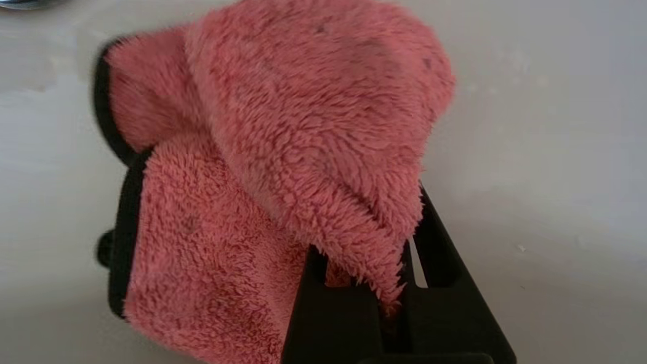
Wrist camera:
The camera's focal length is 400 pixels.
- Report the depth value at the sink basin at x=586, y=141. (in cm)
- 17 cm
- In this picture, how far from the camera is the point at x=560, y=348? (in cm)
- 17 cm
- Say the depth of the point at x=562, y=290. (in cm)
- 17 cm
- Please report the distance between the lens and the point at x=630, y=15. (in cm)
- 16 cm
